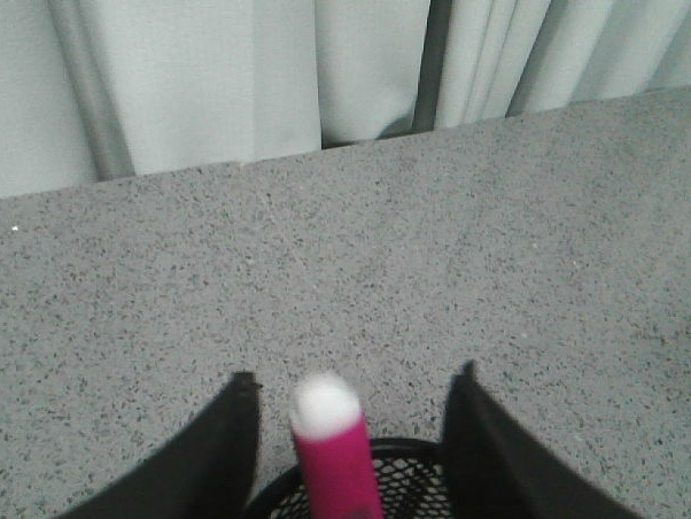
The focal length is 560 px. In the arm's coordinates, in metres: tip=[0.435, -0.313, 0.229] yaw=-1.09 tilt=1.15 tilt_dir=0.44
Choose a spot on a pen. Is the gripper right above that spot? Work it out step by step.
Pen: at (336, 465)
Going straight down, the gripper lands at: (354, 414)
Offset right in the picture: about -0.002 m
Offset up in the picture: about -0.009 m
Picture right, in the arm's axes = (cos(yaw), sin(yaw)) = (cos(-1.09), sin(-1.09)) = (0.462, -0.887)
Picture up, in the arm's axes = (-sin(yaw), cos(yaw)) = (0.887, 0.462)
Move = offset right * picture right + offset up * picture up = -0.002 * (0.462, -0.887) + (-0.009) * (0.887, 0.462) = (-0.009, -0.002) m
Target = tip + move = (0.435, -0.313) + (-0.009, -0.002) = (0.426, -0.315) m
Distance to move = sqrt((-0.009)^2 + (-0.002)^2) = 0.009 m
Lined up (within 0.02 m)? 0.009 < 0.02, so yes
